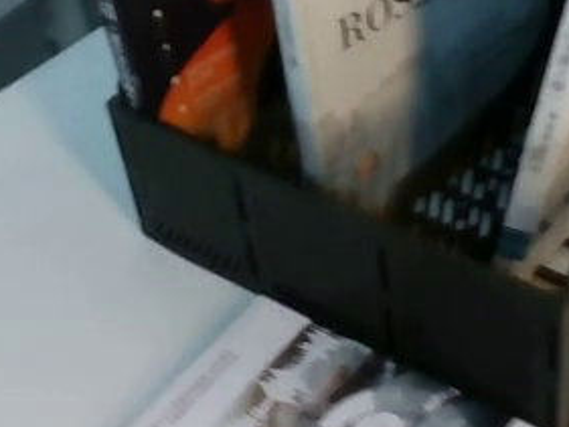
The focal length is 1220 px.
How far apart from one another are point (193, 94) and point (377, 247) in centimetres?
12.7

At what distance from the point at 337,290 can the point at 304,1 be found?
0.433ft

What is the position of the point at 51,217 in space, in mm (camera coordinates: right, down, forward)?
(-125, 2, 662)

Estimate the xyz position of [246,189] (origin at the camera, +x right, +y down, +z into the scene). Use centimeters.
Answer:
(-1.7, -1.1, 53.4)

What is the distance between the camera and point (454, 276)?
0.474m

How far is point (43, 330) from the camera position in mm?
601

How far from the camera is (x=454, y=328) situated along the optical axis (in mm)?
499

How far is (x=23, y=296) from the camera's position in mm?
621

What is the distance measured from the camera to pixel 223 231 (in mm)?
573

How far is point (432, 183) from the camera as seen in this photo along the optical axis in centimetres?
61.7

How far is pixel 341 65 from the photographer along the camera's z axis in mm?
522

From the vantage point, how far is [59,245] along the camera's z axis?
645mm

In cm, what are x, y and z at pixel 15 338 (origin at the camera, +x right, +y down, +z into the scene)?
(-13.0, 6.0, 59.9)

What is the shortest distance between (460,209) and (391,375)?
0.106 meters

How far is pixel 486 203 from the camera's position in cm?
60.3

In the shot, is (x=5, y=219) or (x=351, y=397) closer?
(x=351, y=397)

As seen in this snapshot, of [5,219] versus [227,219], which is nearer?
[227,219]

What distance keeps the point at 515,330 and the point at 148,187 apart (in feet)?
0.671

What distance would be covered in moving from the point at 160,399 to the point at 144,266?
0.302 ft

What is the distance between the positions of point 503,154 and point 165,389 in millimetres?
210
